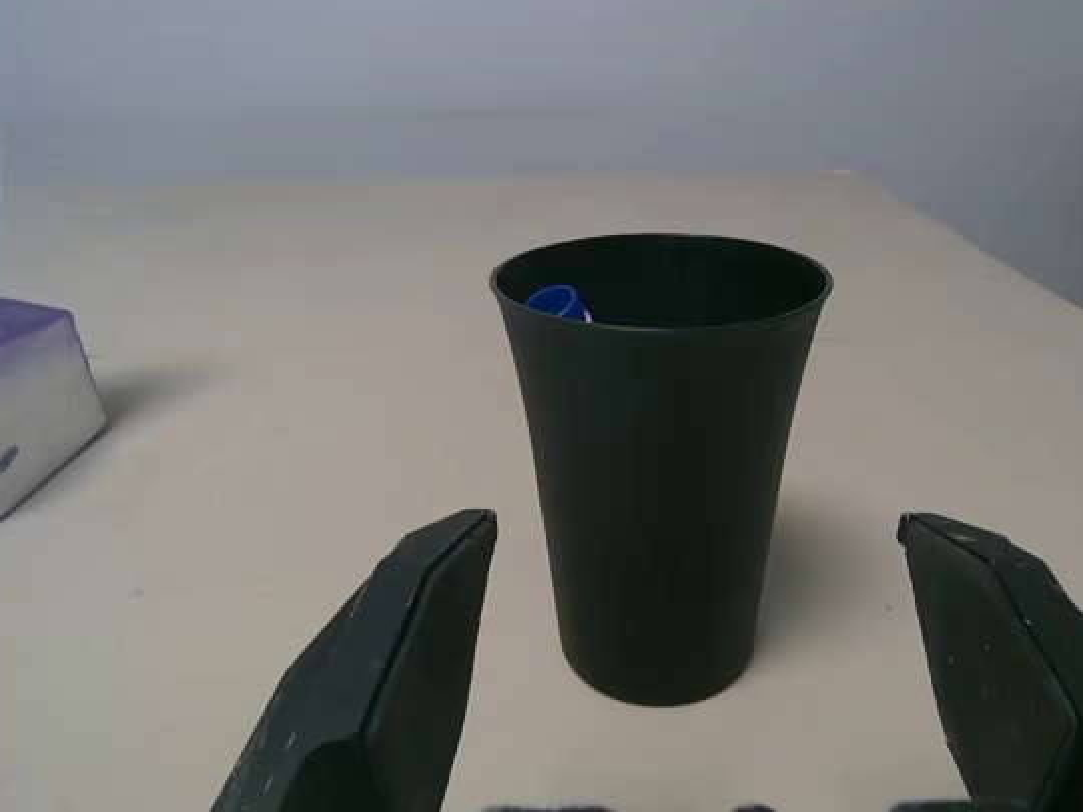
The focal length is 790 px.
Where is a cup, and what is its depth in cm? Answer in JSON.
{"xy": [664, 466], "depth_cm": 18.7}
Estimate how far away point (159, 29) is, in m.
1.129
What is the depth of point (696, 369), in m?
0.173
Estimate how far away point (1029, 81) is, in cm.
133.7
